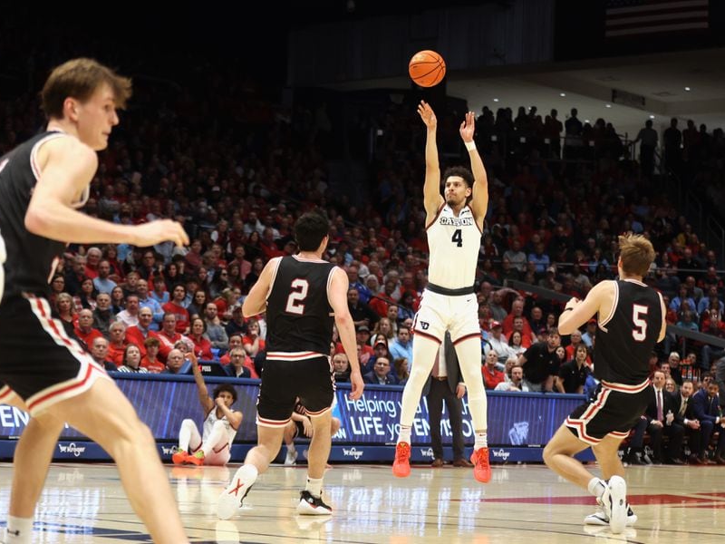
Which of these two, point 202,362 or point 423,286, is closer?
point 202,362

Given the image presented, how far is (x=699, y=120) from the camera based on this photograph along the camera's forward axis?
3461cm

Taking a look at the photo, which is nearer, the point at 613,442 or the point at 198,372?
the point at 613,442

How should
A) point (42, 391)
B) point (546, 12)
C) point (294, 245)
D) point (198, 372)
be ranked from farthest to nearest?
point (546, 12)
point (294, 245)
point (198, 372)
point (42, 391)

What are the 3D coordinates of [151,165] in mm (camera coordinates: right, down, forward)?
(-3818, -1931, 21492)

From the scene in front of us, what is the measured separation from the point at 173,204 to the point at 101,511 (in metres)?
12.7

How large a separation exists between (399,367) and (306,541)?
33.5 feet

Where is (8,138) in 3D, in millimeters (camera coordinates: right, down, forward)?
(-5893, -2227, 19816)

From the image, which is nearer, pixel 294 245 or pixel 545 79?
pixel 294 245

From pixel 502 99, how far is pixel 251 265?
49.8 ft

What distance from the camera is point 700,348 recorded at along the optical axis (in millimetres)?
23240

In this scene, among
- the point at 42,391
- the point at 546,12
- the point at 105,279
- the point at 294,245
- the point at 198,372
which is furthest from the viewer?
the point at 546,12

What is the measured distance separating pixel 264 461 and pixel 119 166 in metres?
13.9

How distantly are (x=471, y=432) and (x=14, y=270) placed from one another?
43.1 feet

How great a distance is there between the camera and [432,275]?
32.8 ft

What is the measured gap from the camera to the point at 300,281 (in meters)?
8.10

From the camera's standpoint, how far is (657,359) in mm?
21588

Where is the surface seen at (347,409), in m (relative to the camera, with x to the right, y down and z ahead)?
(-0.19, 1.79, 15.42)

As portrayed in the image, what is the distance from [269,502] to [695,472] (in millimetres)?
8879

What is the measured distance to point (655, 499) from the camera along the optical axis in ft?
34.8

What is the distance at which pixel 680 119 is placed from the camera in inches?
1352

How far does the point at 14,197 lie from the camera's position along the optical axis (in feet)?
14.4

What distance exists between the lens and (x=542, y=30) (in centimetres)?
2640
